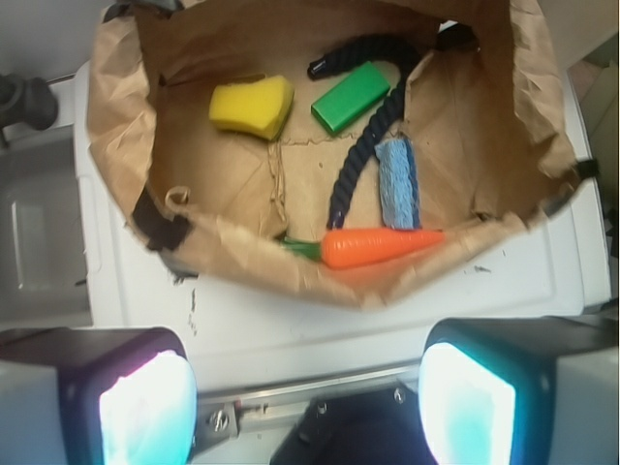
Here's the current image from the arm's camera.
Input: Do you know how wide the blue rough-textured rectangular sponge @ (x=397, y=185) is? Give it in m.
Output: 0.028 m or so.
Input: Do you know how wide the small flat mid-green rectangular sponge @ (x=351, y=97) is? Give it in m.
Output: 0.031 m or so.
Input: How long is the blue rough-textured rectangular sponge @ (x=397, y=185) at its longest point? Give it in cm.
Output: Estimated 6.7 cm.
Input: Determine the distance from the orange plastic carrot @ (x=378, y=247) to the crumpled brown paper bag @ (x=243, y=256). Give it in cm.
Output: That's roughly 12.7 cm.
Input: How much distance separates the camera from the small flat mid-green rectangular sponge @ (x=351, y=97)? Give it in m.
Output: Somewhere near 0.254 m.
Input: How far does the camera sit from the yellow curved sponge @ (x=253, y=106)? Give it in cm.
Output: 23.1 cm from the camera.
